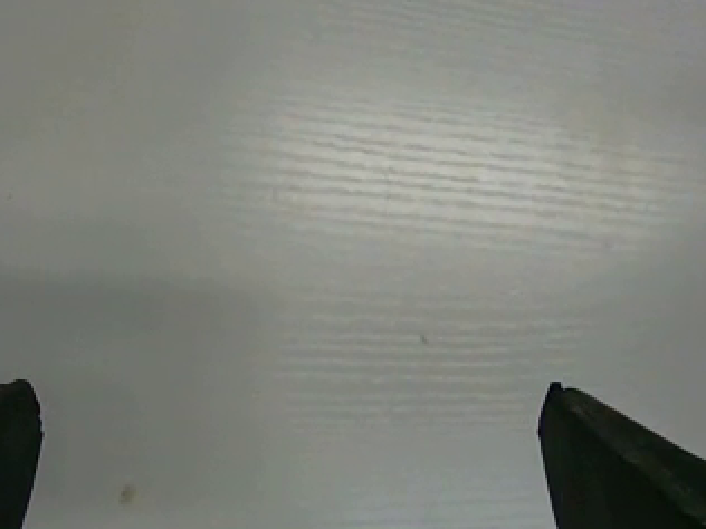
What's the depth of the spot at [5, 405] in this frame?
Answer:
132 millimetres
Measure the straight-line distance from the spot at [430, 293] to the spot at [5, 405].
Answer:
173 millimetres
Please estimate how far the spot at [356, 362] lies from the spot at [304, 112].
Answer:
81 millimetres
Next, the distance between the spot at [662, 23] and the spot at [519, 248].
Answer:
89 millimetres
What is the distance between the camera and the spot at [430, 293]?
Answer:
286 millimetres
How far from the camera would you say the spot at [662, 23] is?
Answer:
296 millimetres
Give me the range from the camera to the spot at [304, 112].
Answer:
269 millimetres
